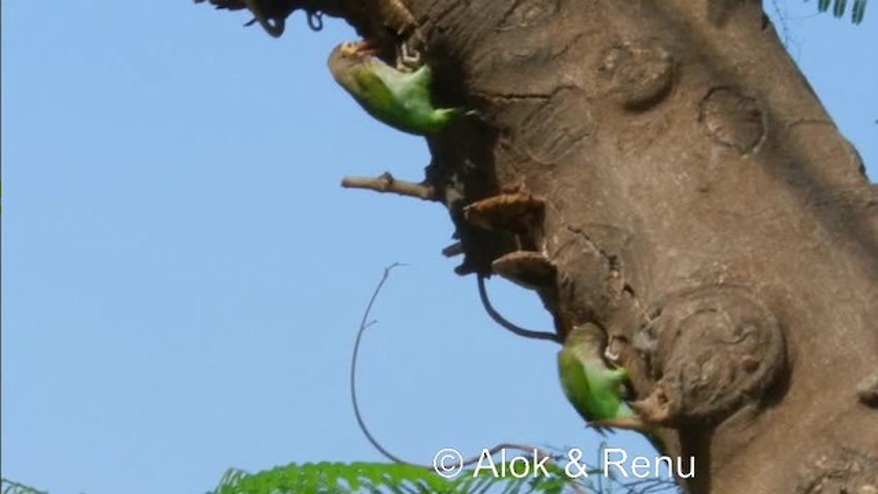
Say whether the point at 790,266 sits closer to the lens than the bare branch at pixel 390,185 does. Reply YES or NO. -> YES.
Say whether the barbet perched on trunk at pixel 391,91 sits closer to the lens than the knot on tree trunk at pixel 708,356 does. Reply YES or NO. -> NO.
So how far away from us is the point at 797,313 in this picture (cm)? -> 306.8 cm.
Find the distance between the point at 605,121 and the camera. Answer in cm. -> Roughly 329.2 cm from the viewpoint.
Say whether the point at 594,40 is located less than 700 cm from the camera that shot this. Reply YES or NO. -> YES.
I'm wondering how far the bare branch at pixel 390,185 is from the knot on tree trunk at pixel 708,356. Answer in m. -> Around 0.872 m, point to point.
